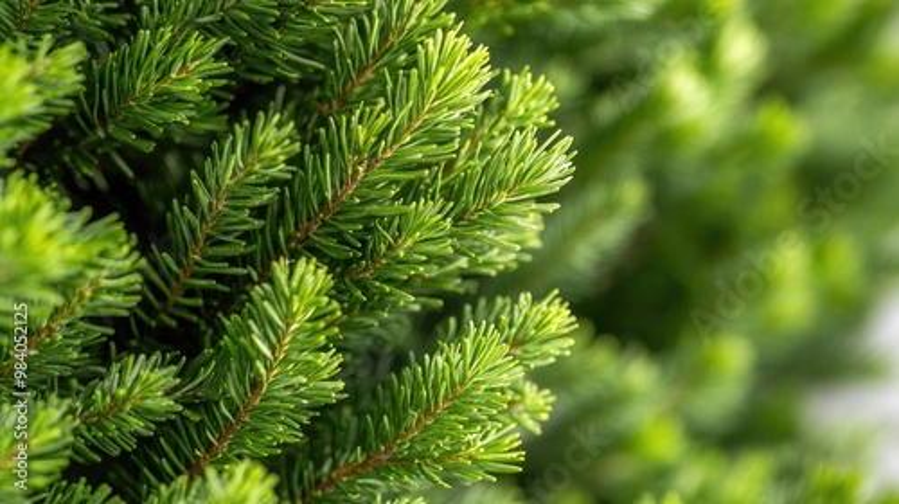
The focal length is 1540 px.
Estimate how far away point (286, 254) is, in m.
0.456
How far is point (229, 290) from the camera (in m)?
0.459
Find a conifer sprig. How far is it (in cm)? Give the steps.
Location: (218, 218)
Edges: (151, 324), (279, 116)
Size in pixels = √((279 - 151)² + (324 - 116)²) = 244 px
Physical size ≈ 7.1 cm
Distance from the camera = focal length · physical size / size in pixels = 1540 · 7.1 / 244 = 44.8 cm
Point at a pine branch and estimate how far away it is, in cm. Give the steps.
Location: (376, 153)
Edges: (250, 285), (477, 51)
Size in pixels = √((477 - 250)² + (285 - 51)²) = 326 px
Physical size ≈ 9.3 cm
Distance from the camera = focal length · physical size / size in pixels = 1540 · 9.3 / 326 = 43.9 cm
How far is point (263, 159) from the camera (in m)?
0.441
